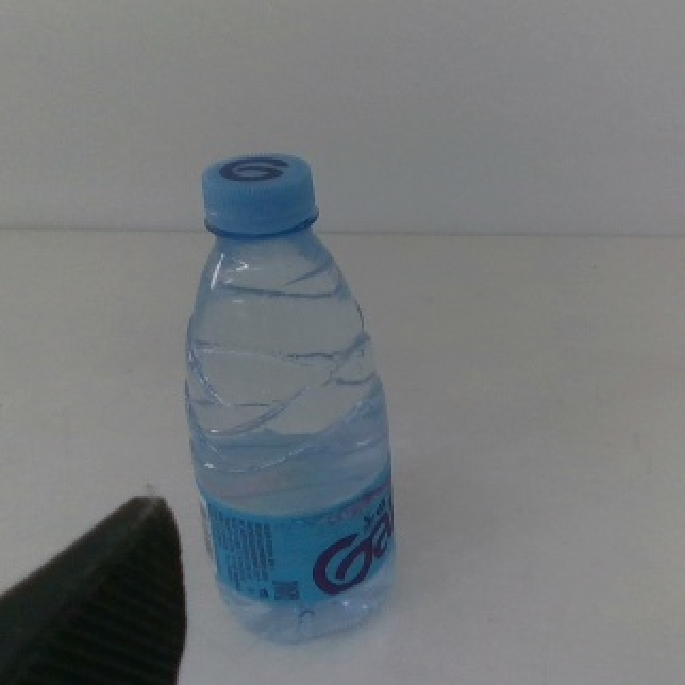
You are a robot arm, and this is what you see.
if the hand moves 11 cm straight ahead, does it still fall short of the bottle
=> Yes
If the gripper were to line up with the bottle, would it shift left or right?
=> left
